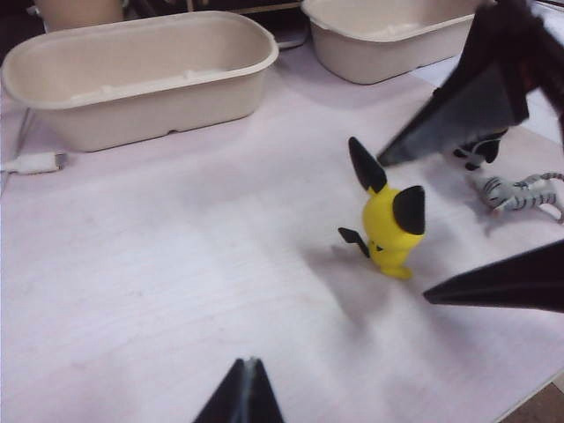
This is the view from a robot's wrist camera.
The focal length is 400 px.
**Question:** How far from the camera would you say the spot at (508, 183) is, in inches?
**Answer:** 9.9

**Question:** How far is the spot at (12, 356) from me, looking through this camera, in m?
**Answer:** 0.183

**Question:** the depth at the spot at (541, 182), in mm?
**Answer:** 256

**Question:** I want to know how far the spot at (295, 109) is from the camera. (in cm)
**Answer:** 33.1

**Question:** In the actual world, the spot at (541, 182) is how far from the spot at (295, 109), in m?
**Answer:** 0.185

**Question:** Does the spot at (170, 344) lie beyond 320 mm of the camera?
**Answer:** No.

